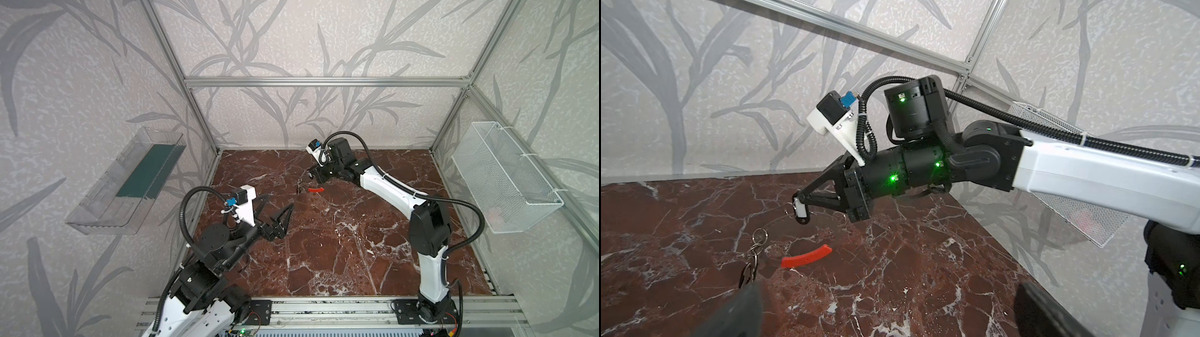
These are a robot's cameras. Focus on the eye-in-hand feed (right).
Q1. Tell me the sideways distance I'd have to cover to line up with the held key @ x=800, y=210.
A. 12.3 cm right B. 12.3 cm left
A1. B

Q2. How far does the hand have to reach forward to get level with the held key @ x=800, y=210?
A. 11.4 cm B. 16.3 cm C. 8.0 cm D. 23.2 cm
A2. D

